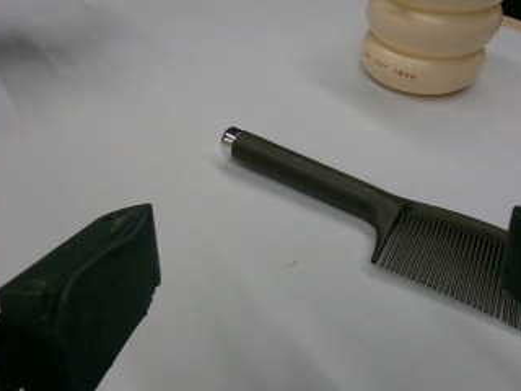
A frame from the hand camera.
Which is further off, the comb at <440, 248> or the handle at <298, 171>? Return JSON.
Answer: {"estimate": "handle"}
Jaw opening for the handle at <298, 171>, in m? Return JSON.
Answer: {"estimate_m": 0.019}
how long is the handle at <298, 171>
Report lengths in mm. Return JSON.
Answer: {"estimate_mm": 111}
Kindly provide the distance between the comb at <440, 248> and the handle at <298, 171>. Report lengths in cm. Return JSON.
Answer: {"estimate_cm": 8.5}
